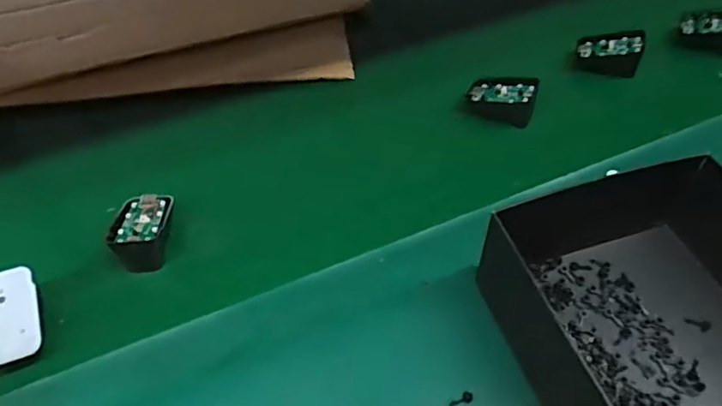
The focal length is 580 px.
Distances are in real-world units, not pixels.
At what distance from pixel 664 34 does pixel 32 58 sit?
2.476ft

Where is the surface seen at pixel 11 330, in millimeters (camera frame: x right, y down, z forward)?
(-256, 93, 427)

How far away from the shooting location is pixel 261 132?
628mm

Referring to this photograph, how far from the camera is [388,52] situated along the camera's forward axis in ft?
2.253

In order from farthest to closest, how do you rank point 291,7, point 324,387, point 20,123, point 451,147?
1. point 291,7
2. point 20,123
3. point 451,147
4. point 324,387

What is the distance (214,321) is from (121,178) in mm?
226

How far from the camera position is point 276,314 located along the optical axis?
451mm

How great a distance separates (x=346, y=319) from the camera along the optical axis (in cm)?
44.2

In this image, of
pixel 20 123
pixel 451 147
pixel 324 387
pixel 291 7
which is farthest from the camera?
pixel 291 7

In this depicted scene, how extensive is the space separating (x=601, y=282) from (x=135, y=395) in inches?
14.27

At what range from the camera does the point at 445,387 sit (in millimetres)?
408

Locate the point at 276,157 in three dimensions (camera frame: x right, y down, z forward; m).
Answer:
(-0.088, -0.048, 0.610)

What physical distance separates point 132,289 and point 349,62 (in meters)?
0.348

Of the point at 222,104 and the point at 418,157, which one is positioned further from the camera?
the point at 222,104

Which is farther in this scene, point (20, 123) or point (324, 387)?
point (20, 123)

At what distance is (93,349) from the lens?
0.439 m

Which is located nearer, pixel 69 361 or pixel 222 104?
pixel 69 361

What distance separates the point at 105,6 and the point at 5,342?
1.509 feet

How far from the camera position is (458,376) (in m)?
0.413

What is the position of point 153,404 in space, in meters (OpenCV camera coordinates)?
(-0.146, 0.141, 0.408)

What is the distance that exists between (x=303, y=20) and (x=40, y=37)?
308 millimetres

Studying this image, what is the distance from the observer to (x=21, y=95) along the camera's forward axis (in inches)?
25.25

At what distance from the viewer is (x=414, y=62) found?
2.198 ft
